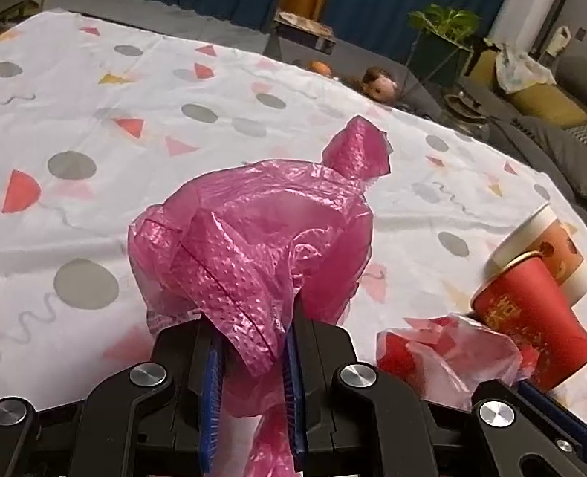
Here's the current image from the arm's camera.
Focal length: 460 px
distance camera the spot at pixel [392, 15]
[inches] Just the number.
117.4
What's the camera's distance to the spot at pixel [62, 266]? [inches] Just the number.
8.0
the depth at the spot at pixel [390, 99]? [inches] Just the number.
50.9
I'd like the distance from the camera to the spot at pixel [526, 174]. [inches] Just the number.
24.2
